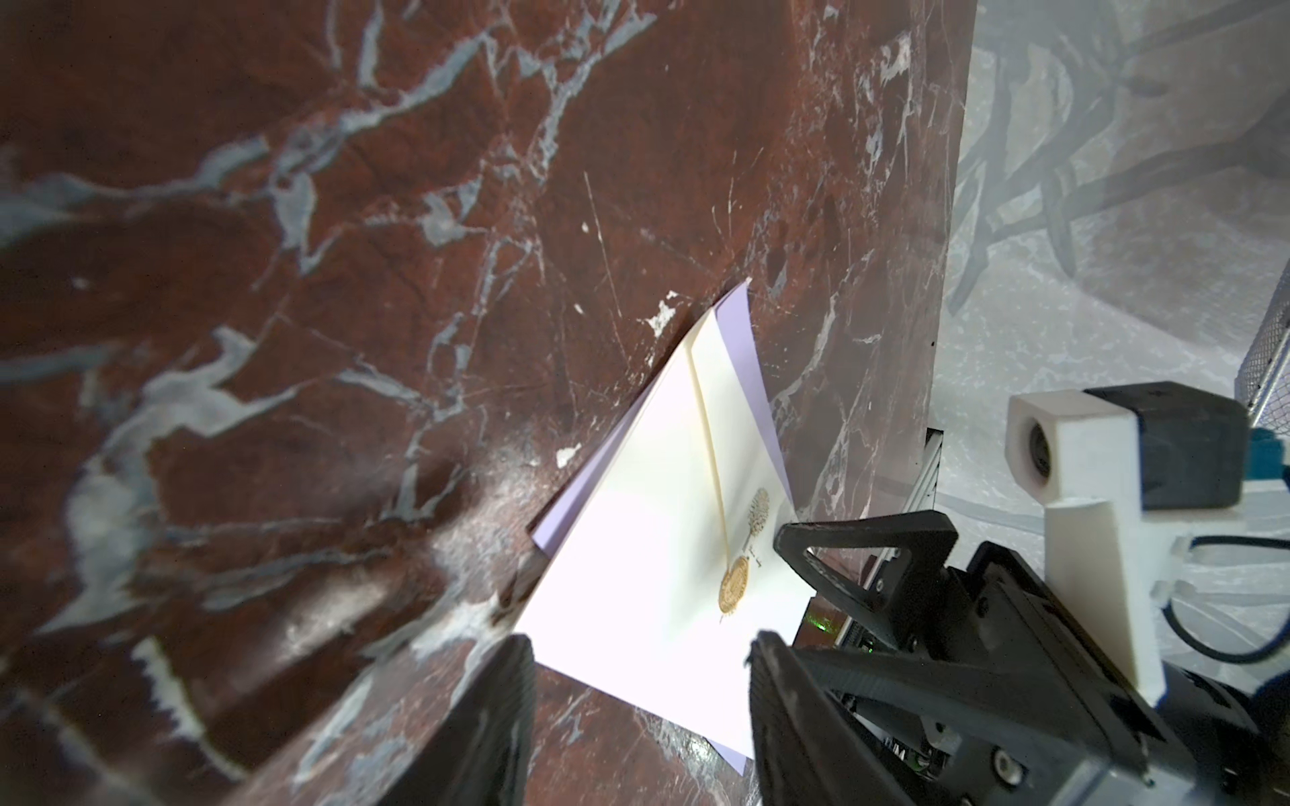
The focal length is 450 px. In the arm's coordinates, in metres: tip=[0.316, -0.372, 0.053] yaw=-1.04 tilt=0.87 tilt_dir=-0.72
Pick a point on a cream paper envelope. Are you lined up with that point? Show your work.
Cream paper envelope: at (687, 494)
Spot straight below the gripper: (532, 579)
Error right in the image ≈ 0.066 m
Error up in the image ≈ 0.002 m
Image right, in the arm's axes = (cos(yaw), sin(yaw)) = (cos(-1.04), sin(-1.04)) = (0.506, -0.862)
Image up, in the arm's axes = (-sin(yaw), cos(yaw)) = (0.862, 0.506)
Move = error right × image right + error up × image up = 0.066 × (0.506, -0.862) + 0.002 × (0.862, 0.506) = (0.035, -0.056) m
New position = tip + move = (0.316, -0.372) + (0.035, -0.056) = (0.351, -0.428) m
Length of the move = √(0.035² + (-0.056)²) = 0.066 m
Lined up (within 0.02 m)? 0.066 ≥ 0.02, so no
